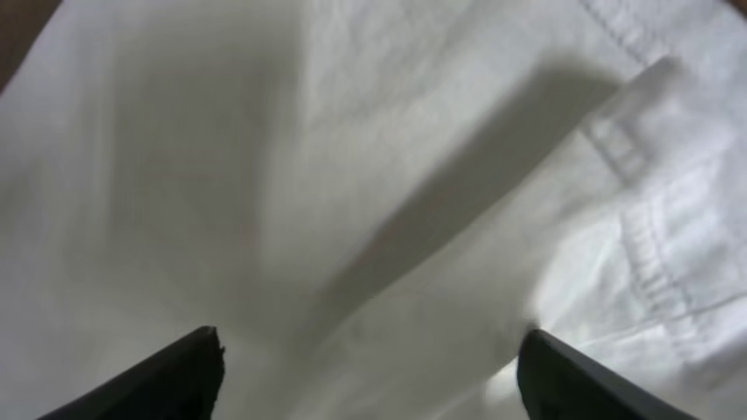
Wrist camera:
**Question:** Relative move from jaws to the white fabric at (294, 179)? (in inches) No need to be exact.
**Answer:** I'd say 1in left, 1in up and 2in forward.

